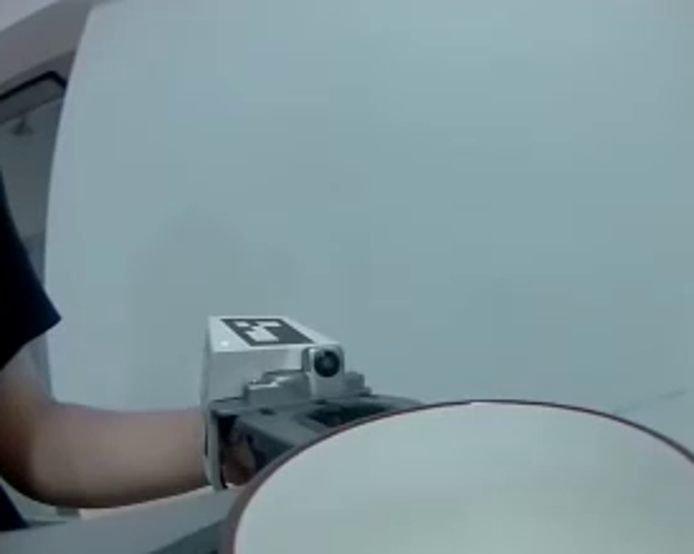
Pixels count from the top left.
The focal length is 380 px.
the spot at pixel (664,411) camera distance ... 59 cm
depth of the spot at pixel (619,218) ... 66 cm
the spot at pixel (376,216) camera depth ... 74 cm
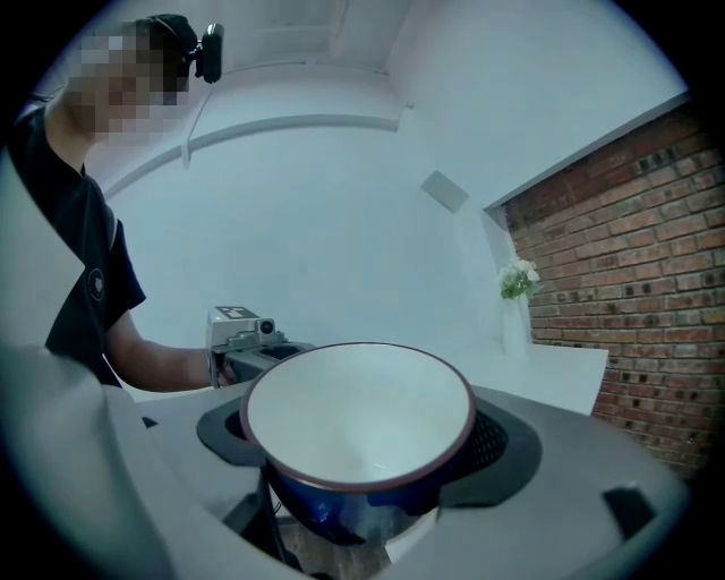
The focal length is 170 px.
the spot at pixel (207,296) camera distance ... 50 cm
depth of the spot at pixel (332,286) ... 63 cm
the spot at pixel (348,237) camera depth ... 66 cm
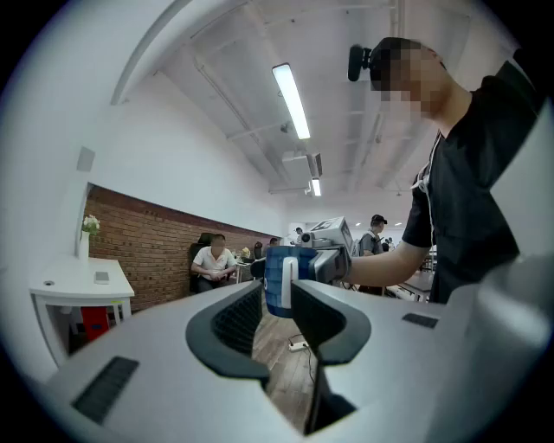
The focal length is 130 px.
the spot at pixel (164,215) camera distance ... 137 cm
depth of the spot at pixel (322,136) ... 238 cm
the spot at pixel (267,234) camera depth ... 419 cm
